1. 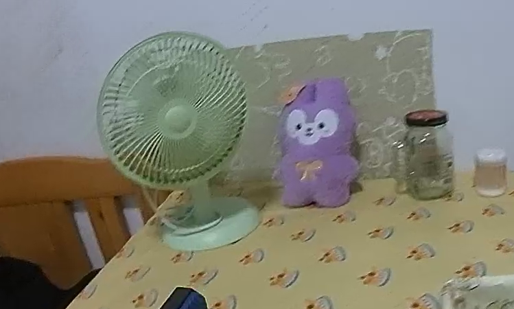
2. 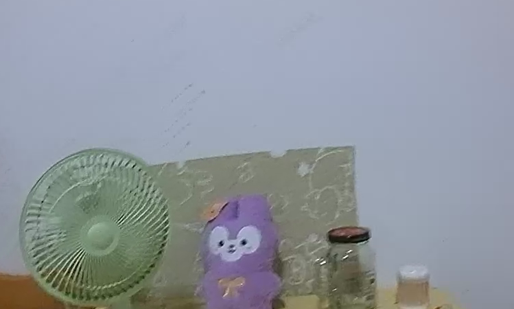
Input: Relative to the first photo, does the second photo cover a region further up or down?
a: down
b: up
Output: b
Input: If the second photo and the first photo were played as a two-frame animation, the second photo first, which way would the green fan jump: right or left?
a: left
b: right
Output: b
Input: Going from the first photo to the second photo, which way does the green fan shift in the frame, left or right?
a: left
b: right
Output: a
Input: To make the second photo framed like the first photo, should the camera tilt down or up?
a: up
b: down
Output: b
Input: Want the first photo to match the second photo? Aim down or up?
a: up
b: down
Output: a
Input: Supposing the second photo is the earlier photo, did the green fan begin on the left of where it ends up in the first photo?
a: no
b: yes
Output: b
